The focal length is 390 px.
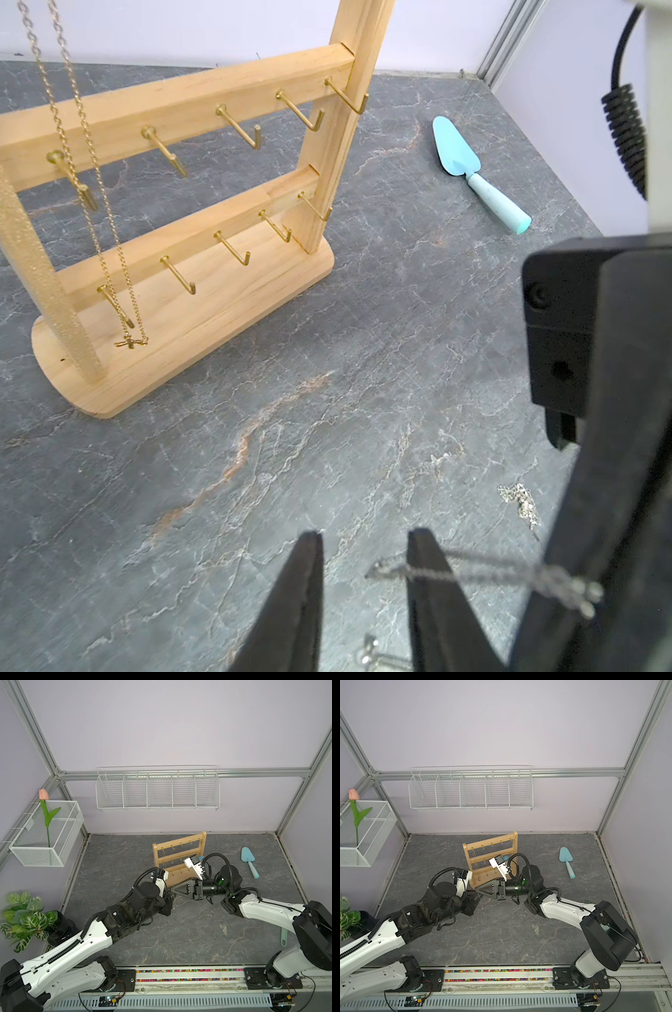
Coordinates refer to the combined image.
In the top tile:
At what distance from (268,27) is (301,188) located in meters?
0.349

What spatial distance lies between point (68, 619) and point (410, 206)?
46.4 cm

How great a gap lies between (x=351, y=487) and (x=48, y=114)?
278 millimetres

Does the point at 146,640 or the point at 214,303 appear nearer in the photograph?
the point at 146,640

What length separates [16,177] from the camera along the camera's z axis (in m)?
0.162

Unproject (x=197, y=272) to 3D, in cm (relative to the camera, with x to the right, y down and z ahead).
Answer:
(-11.9, -5.1, 34.6)

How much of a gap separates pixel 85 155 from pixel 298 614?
0.623ft

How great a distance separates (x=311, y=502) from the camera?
0.298m

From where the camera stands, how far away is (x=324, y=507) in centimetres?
29.9

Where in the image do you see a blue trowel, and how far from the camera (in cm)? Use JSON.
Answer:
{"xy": [475, 177], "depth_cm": 52.6}

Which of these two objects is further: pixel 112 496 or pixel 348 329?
pixel 348 329

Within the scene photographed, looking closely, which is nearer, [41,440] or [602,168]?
[41,440]

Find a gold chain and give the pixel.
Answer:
[95, 169]

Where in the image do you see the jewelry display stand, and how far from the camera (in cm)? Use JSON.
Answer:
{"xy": [183, 326], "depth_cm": 32.1}

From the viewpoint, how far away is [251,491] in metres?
0.291

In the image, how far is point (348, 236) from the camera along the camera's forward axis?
1.412 feet

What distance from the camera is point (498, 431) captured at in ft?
1.214

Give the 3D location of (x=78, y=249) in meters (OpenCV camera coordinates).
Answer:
(-0.216, -0.069, 0.340)

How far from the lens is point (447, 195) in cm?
51.5

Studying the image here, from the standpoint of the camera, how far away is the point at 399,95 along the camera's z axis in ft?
1.935

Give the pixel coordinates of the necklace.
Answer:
(488, 573)
